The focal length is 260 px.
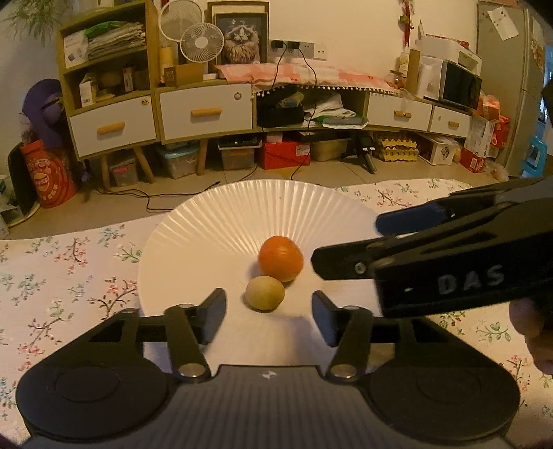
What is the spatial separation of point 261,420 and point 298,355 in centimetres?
10.3

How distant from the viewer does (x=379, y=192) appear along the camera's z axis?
0.324 metres

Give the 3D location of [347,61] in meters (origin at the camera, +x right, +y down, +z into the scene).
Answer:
(0.415, -0.928, 1.092)

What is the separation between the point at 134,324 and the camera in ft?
0.266

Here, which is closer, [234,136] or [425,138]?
[234,136]

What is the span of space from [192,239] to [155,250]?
36mm

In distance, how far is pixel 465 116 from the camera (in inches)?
45.29

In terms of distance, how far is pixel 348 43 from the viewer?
102.2 cm

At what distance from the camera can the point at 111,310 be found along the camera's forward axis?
178 millimetres

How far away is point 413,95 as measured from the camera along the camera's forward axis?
103.8cm

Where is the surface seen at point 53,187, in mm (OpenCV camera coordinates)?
(-981, -225, 852)

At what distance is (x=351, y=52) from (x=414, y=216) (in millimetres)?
1376

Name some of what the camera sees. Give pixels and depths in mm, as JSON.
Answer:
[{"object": "floral tablecloth", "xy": [69, 276], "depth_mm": 201}, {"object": "smaller yellow-green round fruit", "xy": [265, 293], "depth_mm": 173}, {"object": "white ribbed plate", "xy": [214, 235], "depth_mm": 221}]

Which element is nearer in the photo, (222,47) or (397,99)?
(222,47)

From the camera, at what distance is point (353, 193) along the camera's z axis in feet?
1.041

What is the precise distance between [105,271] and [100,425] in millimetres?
213

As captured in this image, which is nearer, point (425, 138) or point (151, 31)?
point (151, 31)

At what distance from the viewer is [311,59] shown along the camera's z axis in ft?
3.436
